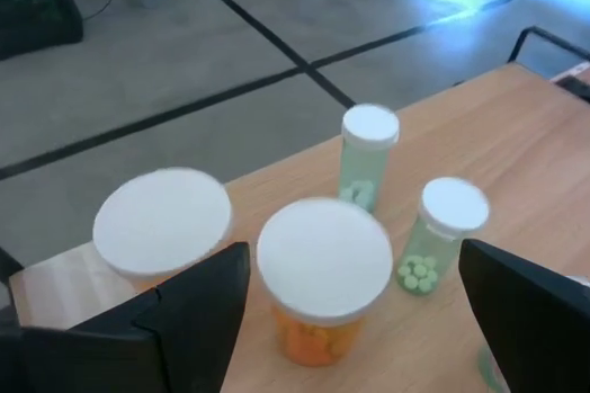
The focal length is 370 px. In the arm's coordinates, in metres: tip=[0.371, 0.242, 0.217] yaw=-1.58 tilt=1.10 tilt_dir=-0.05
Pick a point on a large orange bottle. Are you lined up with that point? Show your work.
Large orange bottle: at (323, 268)
Where the gripper would land if it went straight down: (351, 270)
Gap right in the picture ≈ -0.009 m
Gap up in the picture ≈ 0.001 m
Picture right, in the arm's axes = (cos(yaw), sin(yaw)) = (cos(-1.58), sin(-1.58)) = (-0.009, -1.000)
Picture up, in the arm's axes = (-sin(yaw), cos(yaw)) = (1.000, -0.009)
Move = gap right × picture right + gap up × picture up = -0.009 × (-0.009, -1.000) + 0.001 × (1.000, -0.009) = (0.001, 0.009) m
New position = tip + move = (0.371, 0.242) + (0.001, 0.009) = (0.372, 0.251) m
Distance to move = √(0.001² + 0.009²) = 0.009 m
Lined up (within 0.02 m)? 0.009 < 0.02, so yes
